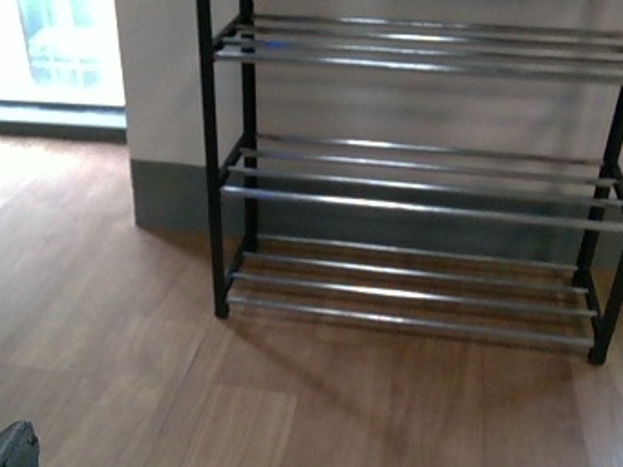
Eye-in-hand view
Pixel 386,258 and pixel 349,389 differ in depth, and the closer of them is pixel 349,389.
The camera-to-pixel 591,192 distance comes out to 1.10 metres.
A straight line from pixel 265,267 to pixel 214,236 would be 0.16 metres long.
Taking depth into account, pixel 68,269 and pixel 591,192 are 0.79 metres apart.
